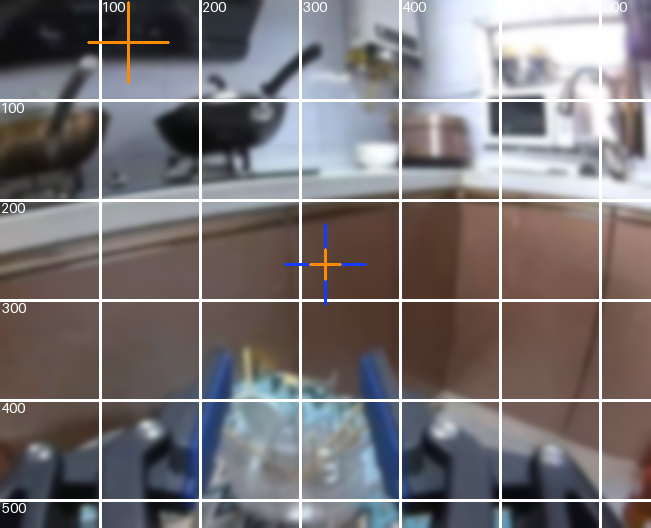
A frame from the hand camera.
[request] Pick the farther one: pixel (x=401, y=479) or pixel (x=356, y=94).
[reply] Pixel (x=356, y=94)
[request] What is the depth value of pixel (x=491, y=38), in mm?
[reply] 1361 mm
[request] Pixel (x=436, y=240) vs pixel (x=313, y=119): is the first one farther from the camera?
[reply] No
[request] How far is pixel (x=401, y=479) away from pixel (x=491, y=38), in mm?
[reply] 1821 mm
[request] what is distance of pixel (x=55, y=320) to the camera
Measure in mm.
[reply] 410 mm
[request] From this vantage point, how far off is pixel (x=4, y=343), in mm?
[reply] 352 mm
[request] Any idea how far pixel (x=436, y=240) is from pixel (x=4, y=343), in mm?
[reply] 954 mm
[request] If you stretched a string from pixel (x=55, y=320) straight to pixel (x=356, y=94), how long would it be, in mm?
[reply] 1384 mm
